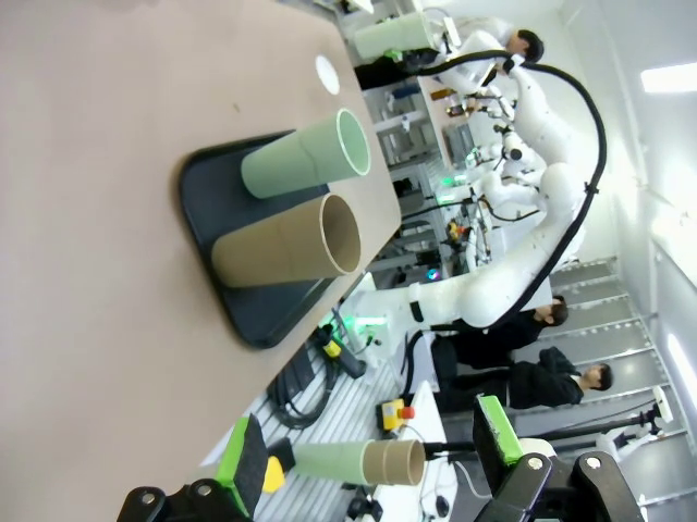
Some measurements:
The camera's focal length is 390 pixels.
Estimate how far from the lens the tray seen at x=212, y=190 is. around 0.4 m
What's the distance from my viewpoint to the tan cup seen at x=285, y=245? around 0.4 m
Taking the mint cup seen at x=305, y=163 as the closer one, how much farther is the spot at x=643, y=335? around 2.9 m
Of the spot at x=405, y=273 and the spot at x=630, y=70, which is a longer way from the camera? the spot at x=630, y=70
